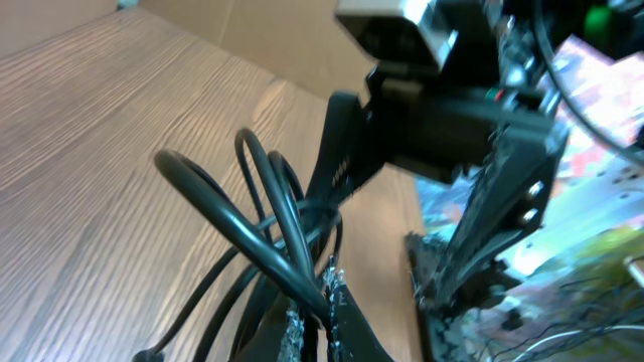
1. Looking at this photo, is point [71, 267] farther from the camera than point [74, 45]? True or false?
false
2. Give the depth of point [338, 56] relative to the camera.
840 mm from the camera.
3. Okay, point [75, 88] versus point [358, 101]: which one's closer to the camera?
Pretty sure it's point [358, 101].
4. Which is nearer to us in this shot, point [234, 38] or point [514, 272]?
Point [514, 272] is nearer.
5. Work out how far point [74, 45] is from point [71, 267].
Best guess: 460 mm.
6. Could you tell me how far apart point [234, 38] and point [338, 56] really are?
They're about 269 mm apart.
